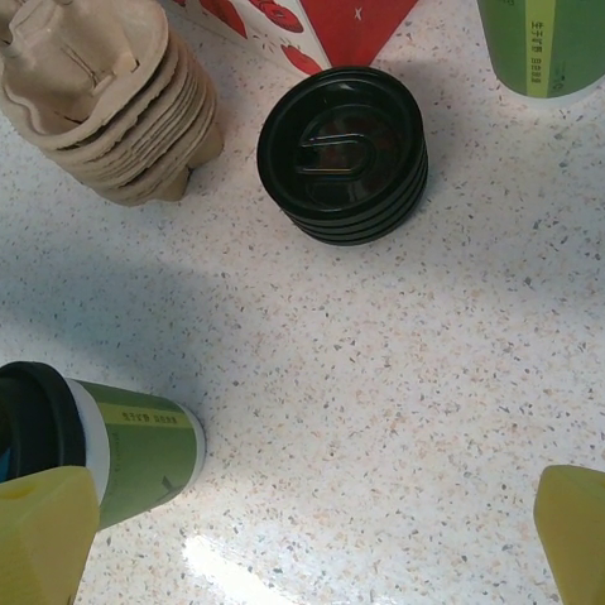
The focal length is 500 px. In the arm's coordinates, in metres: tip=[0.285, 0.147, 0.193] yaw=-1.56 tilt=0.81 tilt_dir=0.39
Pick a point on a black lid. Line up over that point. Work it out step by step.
Black lid: at (11, 427)
Where the gripper would land: (444, 462)
Error right in the image ~ -0.151 m
Error up in the image ~ 0.017 m
Image right, in the arm's axes = (cos(yaw), sin(yaw)) = (cos(-1.56), sin(-1.56)) = (0.011, -1.000)
Image up, in the arm's axes = (-sin(yaw), cos(yaw)) = (1.000, 0.011)
Move = error right * image right + error up * image up = -0.151 * (0.011, -1.000) + 0.017 * (1.000, 0.011) = (0.015, 0.151) m
New position = tip + move = (0.285, 0.147) + (0.015, 0.151) = (0.300, 0.298) m
Length of the move = sqrt(0.015**2 + 0.151**2) = 0.152 m
Lined up already (within 0.02 m)? 0.152 >= 0.02, so no
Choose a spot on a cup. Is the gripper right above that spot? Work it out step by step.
Cup: at (553, 48)
Where the gripper would land: (444, 462)
Error right in the image ~ 0.073 m
Error up in the image ~ 0.181 m
Image right, in the arm's axes = (cos(yaw), sin(yaw)) = (cos(-1.56), sin(-1.56)) = (0.011, -1.000)
Image up, in the arm's axes = (-sin(yaw), cos(yaw)) = (1.000, 0.011)
Move = error right * image right + error up * image up = 0.073 * (0.011, -1.000) + 0.181 * (1.000, 0.011) = (0.182, -0.071) m
New position = tip + move = (0.285, 0.147) + (0.182, -0.071) = (0.467, 0.076) m
Length of the move = sqrt(0.182**2 + (-0.071)**2) = 0.195 m
Lined up (within 0.02 m)? 0.195 >= 0.02, so no
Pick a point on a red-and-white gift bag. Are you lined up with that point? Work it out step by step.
Red-and-white gift bag: at (310, 35)
Where the gripper would land: (444, 462)
Error right in the image ~ -0.046 m
Error up in the image ~ 0.236 m
Image right, in the arm's axes = (cos(yaw), sin(yaw)) = (cos(-1.56), sin(-1.56)) = (0.011, -1.000)
Image up, in the arm's axes = (-sin(yaw), cos(yaw)) = (1.000, 0.011)
Move = error right * image right + error up * image up = -0.046 * (0.011, -1.000) + 0.236 * (1.000, 0.011) = (0.235, 0.049) m
New position = tip + move = (0.285, 0.147) + (0.235, 0.049) = (0.520, 0.196) m
Length of the move = sqrt(0.235**2 + 0.049**2) = 0.240 m
Lined up (within 0.02 m)? 0.240 >= 0.02, so no
